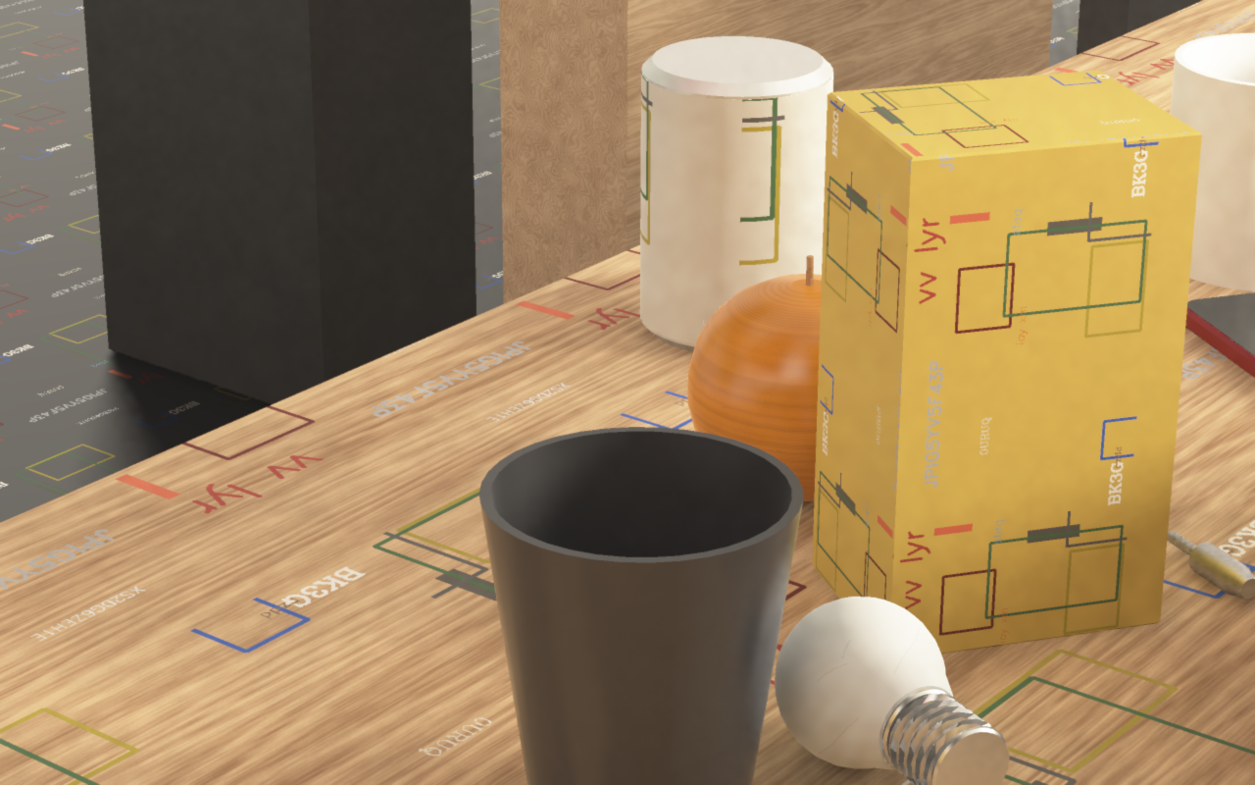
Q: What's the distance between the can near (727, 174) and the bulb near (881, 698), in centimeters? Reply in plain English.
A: Close to 33.7cm.
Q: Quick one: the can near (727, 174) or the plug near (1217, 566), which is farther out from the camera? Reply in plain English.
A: It's the can.
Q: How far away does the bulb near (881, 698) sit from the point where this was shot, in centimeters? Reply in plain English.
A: I'd say 76.8cm.
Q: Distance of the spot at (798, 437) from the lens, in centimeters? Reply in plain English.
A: Looks like 92.7cm.
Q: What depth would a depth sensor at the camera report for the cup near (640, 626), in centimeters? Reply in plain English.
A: 71.5cm.
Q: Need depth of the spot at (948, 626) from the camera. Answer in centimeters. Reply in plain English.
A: I'd estimate 86.1cm.
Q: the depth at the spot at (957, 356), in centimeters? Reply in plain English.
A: Its depth is about 82.6cm.
